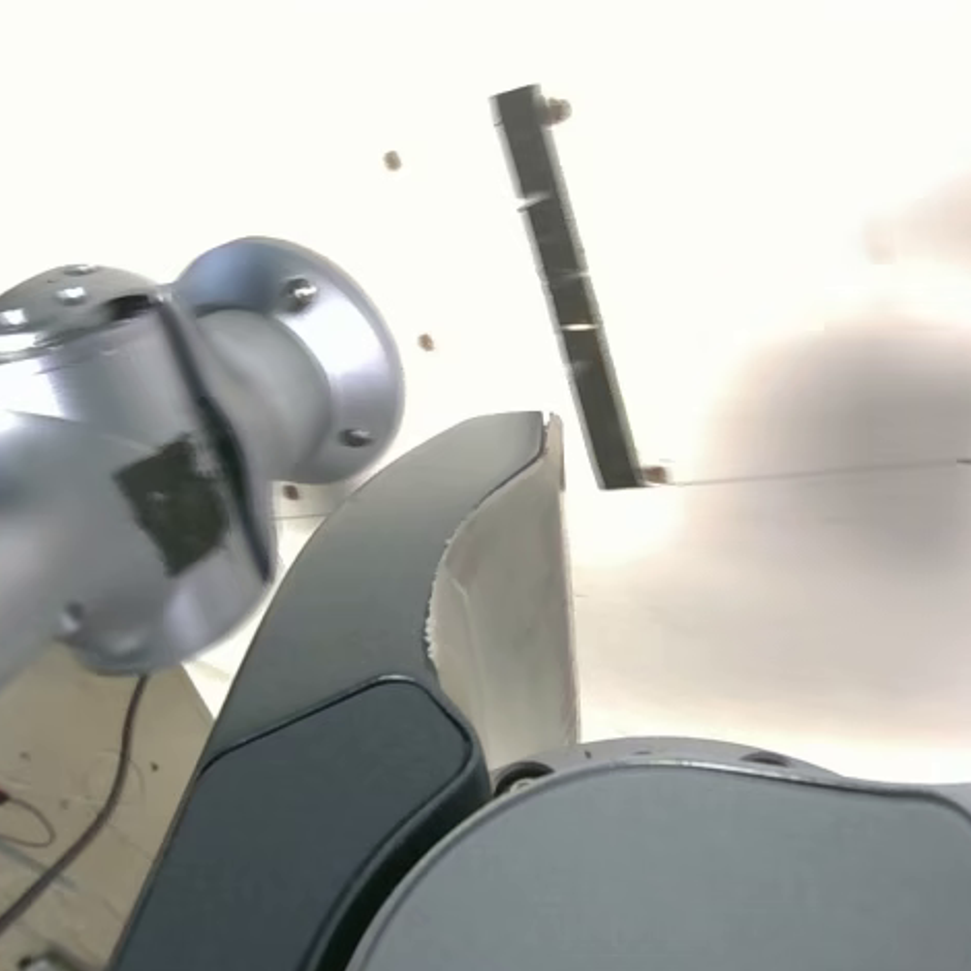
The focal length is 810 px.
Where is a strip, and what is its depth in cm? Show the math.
Position in the image: (573, 290)
Edges: (515, 91), (620, 488)
Size in pixels = √((620 − 515)² + (488 − 91)²) = 411 px
Real size ≈ 14.9 cm
Distance from the camera = focal length × real size ÷ size in pixels = 810 × 14.9 ÷ 411 = 29.4 cm
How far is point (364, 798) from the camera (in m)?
0.06
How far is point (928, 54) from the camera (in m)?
0.22
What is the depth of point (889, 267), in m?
0.26
